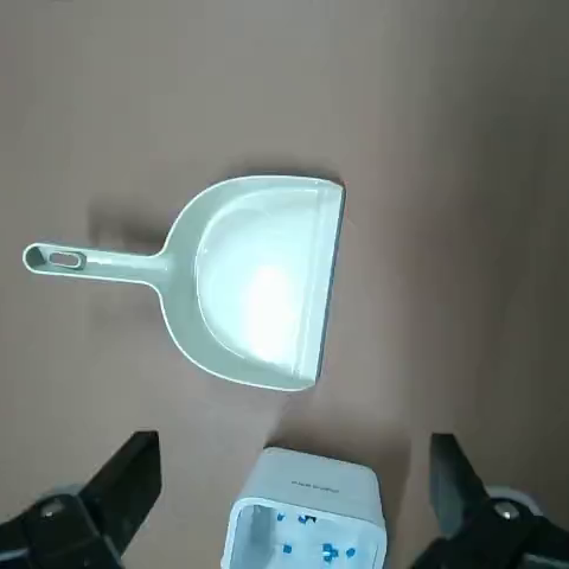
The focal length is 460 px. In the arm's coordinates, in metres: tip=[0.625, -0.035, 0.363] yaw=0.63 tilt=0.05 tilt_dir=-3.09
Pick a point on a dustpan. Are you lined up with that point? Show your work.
Dustpan: pixel (262, 286)
Going straight down, the gripper lands at: (334, 303)
Offset right in the image ≈ -0.080 m
Offset up in the image ≈ 0.020 m
Image right, in the arm's axes = (cos(yaw), sin(yaw)) = (cos(0.63), sin(0.63)) = (0.808, 0.589)
Image up, in the arm's axes = (-sin(yaw), cos(yaw)) = (-0.589, 0.808)
Move = offset right · image right + offset up · image up = -0.080 · (0.808, 0.589) + 0.020 · (-0.589, 0.808) = (-0.076, -0.031) m
Goal = tip + move = (0.625, -0.035) + (-0.076, -0.031) = (0.549, -0.066) m
Length of the move = √((-0.076)² + (-0.031)²) = 0.082 m
Lined up (within 0.02 m)? 0.082 ≥ 0.02, so no
